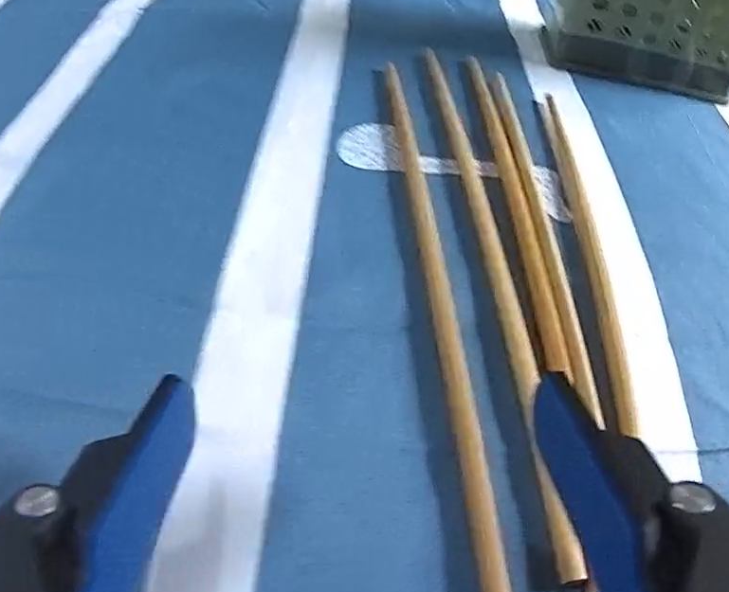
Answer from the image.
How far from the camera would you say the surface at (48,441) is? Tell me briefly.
It's about 6.0 inches away.
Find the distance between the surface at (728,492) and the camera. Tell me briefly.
Depth: 6.1 inches.
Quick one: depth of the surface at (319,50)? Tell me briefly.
About 11.7 inches.
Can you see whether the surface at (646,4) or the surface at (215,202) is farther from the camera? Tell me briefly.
Looks like the surface at (646,4).
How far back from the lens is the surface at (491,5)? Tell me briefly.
The surface at (491,5) sits about 13.9 inches away.
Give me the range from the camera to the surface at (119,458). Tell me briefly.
3.4 inches, roughly.
